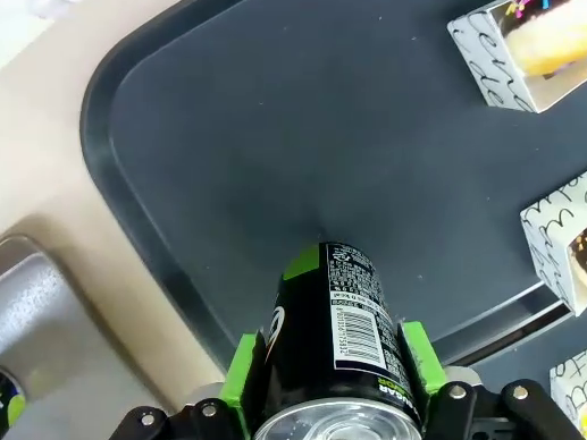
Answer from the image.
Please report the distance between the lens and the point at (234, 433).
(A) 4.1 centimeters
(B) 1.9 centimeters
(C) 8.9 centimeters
(C)
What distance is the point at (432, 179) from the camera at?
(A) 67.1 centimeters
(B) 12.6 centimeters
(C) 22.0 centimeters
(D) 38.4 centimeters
(C)
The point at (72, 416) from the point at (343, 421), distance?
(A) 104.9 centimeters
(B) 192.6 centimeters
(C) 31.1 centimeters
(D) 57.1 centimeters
(C)
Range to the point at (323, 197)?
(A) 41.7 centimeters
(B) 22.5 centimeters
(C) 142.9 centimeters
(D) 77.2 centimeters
(B)
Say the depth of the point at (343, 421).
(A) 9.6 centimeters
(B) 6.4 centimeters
(A)
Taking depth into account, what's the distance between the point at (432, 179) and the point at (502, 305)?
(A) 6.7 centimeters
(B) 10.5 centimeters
(B)
